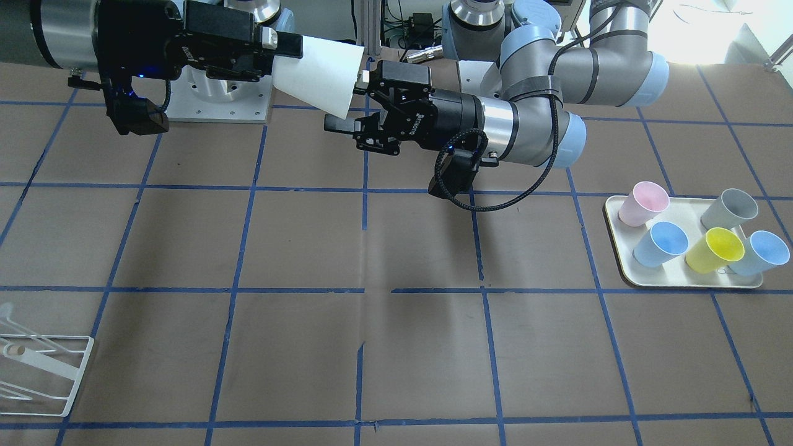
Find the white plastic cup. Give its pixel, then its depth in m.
(325, 75), 0.439 m
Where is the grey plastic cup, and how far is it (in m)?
(735, 207), 0.932 m
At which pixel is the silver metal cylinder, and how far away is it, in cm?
(429, 53), 117.7 cm
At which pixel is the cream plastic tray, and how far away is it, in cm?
(659, 240), 89.5 cm
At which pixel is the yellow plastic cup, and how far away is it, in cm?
(720, 248), 88.4 cm
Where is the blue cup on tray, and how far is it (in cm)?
(665, 241), 89.5 cm
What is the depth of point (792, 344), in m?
0.837
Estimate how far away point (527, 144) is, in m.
0.536
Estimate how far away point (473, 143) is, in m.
0.531
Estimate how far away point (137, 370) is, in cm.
76.2
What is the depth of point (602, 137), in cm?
108.2
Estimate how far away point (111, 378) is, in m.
0.747
